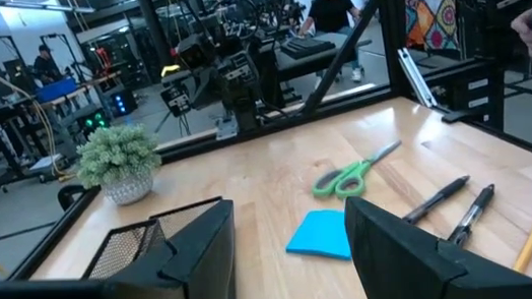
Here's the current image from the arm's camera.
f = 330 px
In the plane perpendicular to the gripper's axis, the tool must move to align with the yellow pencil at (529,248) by 230 mm right and 124 mm down.
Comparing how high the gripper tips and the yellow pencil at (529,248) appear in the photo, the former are higher.
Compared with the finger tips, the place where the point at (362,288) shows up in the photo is lower.
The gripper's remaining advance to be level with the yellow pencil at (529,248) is 146 mm.
